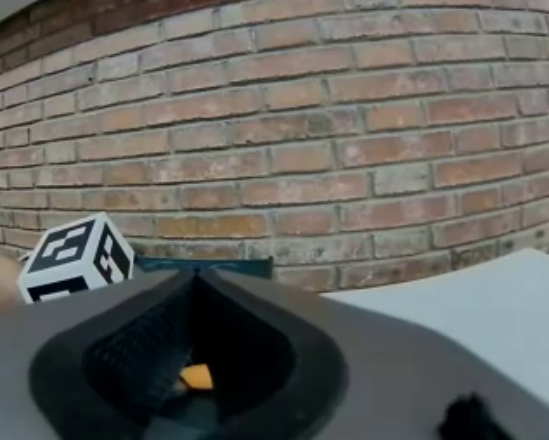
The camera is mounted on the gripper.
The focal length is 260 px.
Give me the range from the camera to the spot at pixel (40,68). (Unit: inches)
15.9 in
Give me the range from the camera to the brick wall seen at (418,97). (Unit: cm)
45.3 cm
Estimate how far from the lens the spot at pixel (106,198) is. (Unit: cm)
50.5 cm
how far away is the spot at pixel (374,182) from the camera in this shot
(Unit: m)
0.497 m
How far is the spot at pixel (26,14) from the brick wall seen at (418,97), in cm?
99.6 cm
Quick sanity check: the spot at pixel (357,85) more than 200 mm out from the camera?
yes
